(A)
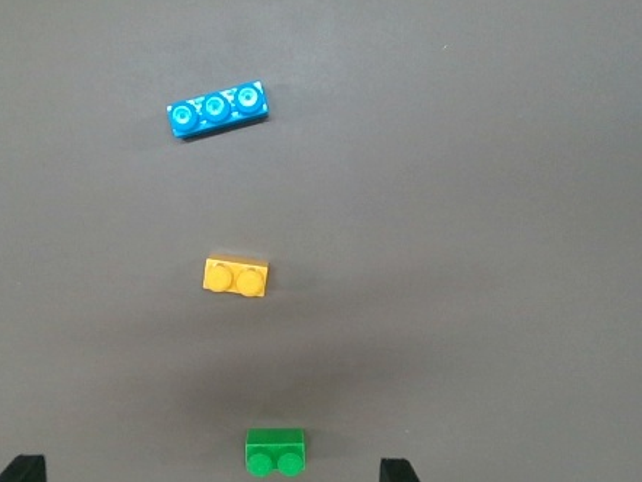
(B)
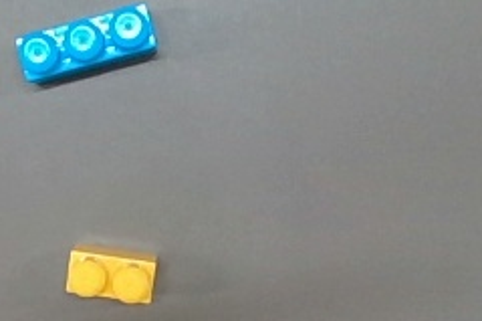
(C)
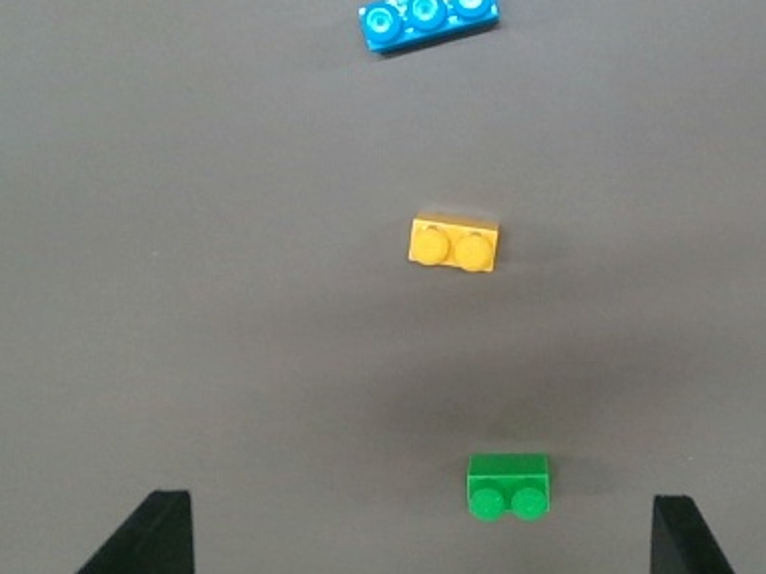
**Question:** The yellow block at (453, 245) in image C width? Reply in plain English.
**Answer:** Somewhere near 37 millimeters.

